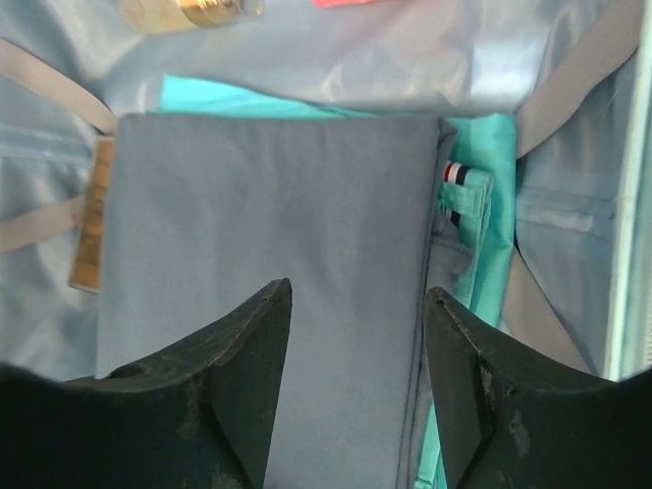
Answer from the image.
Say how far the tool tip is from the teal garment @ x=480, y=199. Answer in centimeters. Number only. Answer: 8.5
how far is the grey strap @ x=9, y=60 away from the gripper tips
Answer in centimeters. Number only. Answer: 34.1
